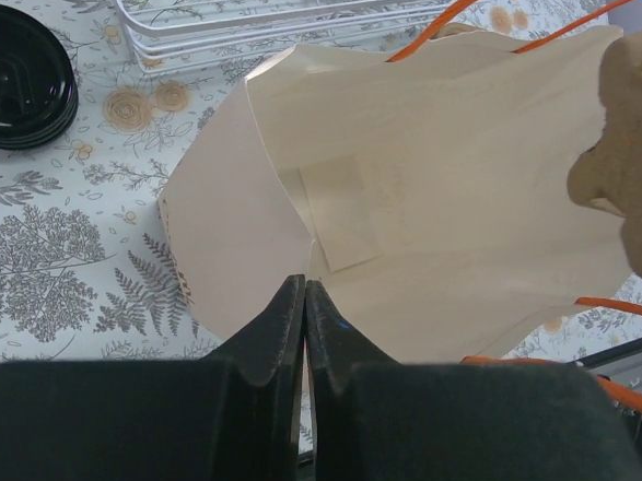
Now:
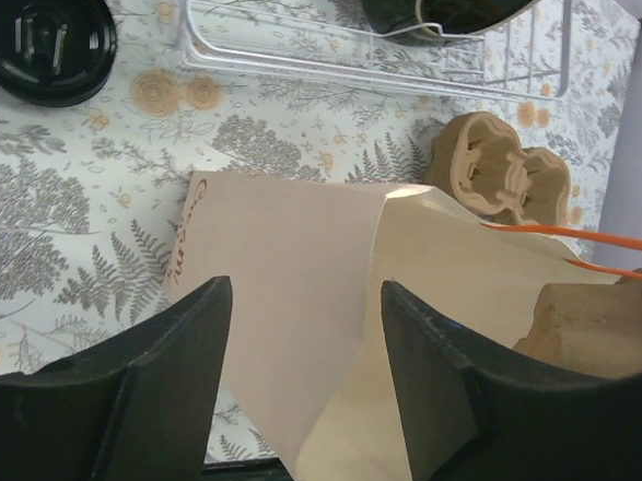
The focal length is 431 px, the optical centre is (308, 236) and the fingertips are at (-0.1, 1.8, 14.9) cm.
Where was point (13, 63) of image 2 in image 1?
out of view
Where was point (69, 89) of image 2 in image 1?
[41, 121]
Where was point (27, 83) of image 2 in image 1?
[4, 129]
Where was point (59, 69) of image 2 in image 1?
[27, 107]
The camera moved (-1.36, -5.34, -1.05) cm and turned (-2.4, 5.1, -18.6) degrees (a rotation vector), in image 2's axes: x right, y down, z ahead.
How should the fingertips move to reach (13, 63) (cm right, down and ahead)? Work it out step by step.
Same point in image 1: out of view, so can't triangulate
Estimated depth ~ 27.7 cm
Right of the camera ~ -19.3 cm
Down from the camera ~ -11.3 cm
Offset = (right, down, depth) - fingertips = (-19.3, -11.3, 27.7) - (-0.1, 1.8, 14.9) = (-19.2, -13.1, 12.8) cm
Between the fingers? no
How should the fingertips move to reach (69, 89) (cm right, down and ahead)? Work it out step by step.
Same point in image 1: (41, 121)
Lens distortion: small
Without the rotation = (41, 121) rotated by (2.4, -5.1, 18.6) degrees = (39, 2)
Parallax in y = 2 - 89 = -87 px
Pixels from centre = 2 - 236 = -234 px
Depth = (focal length * move down - pixels from centre * move ahead) / parallax = (431 * (-5.34) - (-234) * (-1.05)) / (-87) = (-2301.54 - 245.7) / (-87) = -2547.24 / (-87) = 29.3 cm
Right of the camera ~ -16.5 cm
Down from the camera ~ -10.2 cm
Offset = (right, down, depth) - fingertips = (-16.5, -10.2, 29.3) - (-0.1, 1.8, 14.9) = (-16.4, -12.0, 14.4) cm
Between the fingers? no
